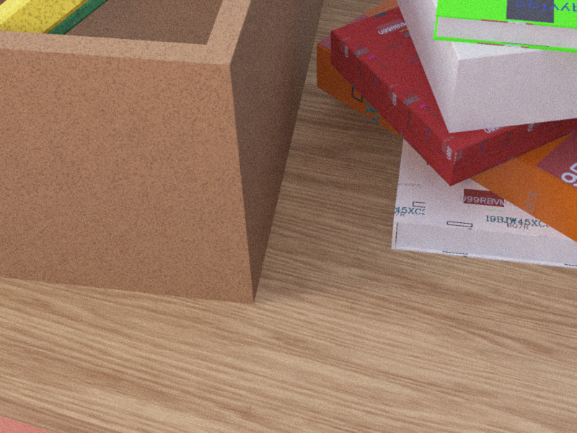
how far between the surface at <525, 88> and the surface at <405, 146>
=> I get 4.5 in.
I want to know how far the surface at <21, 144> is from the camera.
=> 17.2 in or so.
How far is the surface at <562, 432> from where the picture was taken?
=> The camera is 17.5 in from the surface at <562, 432>.
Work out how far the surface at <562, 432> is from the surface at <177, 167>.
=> Looks like 9.2 in.
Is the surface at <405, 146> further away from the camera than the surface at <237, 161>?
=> Yes
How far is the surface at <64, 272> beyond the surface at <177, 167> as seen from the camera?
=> I'd say 3.1 in.
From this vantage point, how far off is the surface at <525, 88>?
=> That's 17.8 in.
